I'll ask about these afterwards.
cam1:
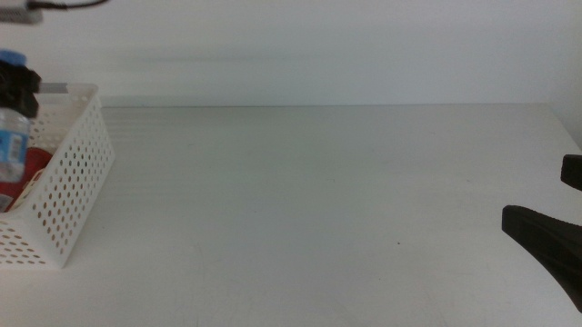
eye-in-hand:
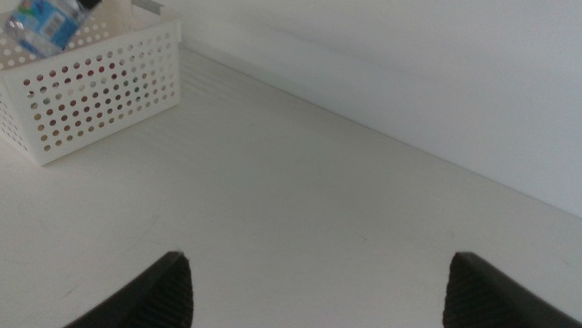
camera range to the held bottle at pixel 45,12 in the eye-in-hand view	512mm
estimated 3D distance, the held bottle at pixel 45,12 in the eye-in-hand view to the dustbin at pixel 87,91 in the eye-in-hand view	108mm
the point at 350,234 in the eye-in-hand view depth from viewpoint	528mm
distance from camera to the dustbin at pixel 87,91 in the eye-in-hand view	588mm
